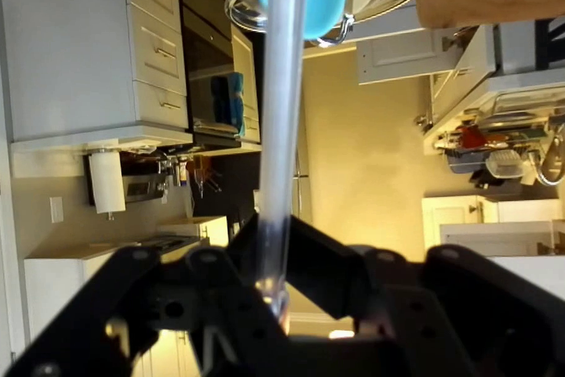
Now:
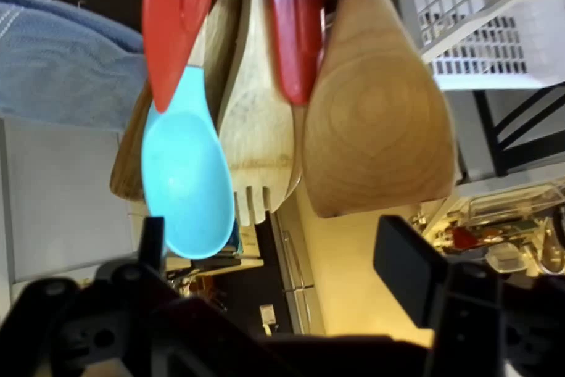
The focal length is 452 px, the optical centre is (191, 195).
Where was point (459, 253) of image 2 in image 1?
[460, 156]
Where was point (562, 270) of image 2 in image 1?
[559, 180]
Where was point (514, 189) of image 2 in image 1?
[546, 87]
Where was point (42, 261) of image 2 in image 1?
[41, 122]
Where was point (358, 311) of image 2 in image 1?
[346, 204]
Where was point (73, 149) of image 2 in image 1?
[76, 2]
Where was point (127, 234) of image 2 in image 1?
[130, 102]
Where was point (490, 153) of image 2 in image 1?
[535, 43]
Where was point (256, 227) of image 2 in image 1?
[260, 112]
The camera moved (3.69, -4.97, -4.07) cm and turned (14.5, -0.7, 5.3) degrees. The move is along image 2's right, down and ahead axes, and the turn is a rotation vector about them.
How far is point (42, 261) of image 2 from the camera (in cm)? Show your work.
Match in image 1: (41, 122)
Lens distortion: small
Without the rotation = (41, 122) rotated by (-14.5, 0.7, -5.3) degrees = (47, 251)
Disparity in y = 251 − 261 = -10 px
Pixels from centre = 251 − 195 = 56 px
Depth = (focal length × move down − pixels from centre × move ahead) ÷ disparity = (452 × (-4.97) − 56 × (-4.07)) ÷ (-10) = (-2246.44 − (-227.92)) ÷ (-10) = -2018.52 ÷ (-10) = 201.9 cm
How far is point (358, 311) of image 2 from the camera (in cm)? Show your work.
Match in image 1: (346, 204)
Lens distortion: small
Without the rotation = (346, 204) rotated by (-14.5, 0.7, -5.3) degrees = (363, 306)
Disparity in x = 363 − 358 = 5 px, too small to triangulate
Estimated depth ≈ 393.8 cm
